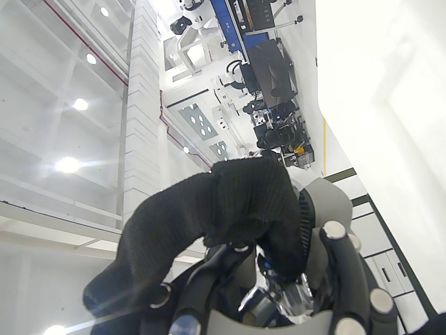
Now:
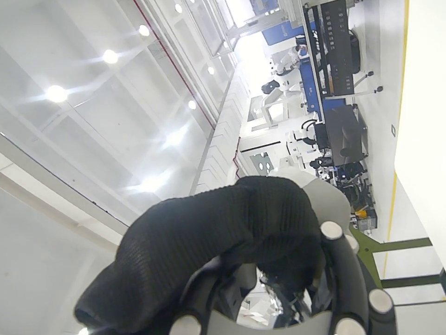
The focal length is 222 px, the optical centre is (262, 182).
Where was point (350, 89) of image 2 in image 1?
[270, 21]
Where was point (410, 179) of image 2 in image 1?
[333, 116]
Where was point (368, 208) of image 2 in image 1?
[304, 144]
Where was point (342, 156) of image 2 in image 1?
[274, 97]
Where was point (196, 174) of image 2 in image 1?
[120, 142]
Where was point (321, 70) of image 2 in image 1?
[235, 1]
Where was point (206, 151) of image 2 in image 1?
[126, 113]
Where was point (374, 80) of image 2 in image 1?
[293, 8]
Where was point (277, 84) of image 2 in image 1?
[189, 22]
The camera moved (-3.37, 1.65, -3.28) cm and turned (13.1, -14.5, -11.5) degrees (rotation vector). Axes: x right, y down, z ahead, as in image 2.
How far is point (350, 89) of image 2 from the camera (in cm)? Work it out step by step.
Same point in image 1: (270, 21)
Lens distortion: small
With the camera's turn undone = (270, 21) rotated by (-13.1, 14.5, 11.5) degrees = (349, 92)
Shift in y = 92 − 89 = 3 px, too small to triangulate
Estimated depth ≈ 258.3 cm
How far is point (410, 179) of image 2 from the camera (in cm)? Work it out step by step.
Same point in image 1: (333, 116)
Lens distortion: small
With the camera's turn undone = (333, 116) rotated by (-13.1, 14.5, 11.5) degrees = (406, 186)
Shift in y = 186 − 179 = 7 px, too small to triangulate
Estimated depth ≈ 56.0 cm
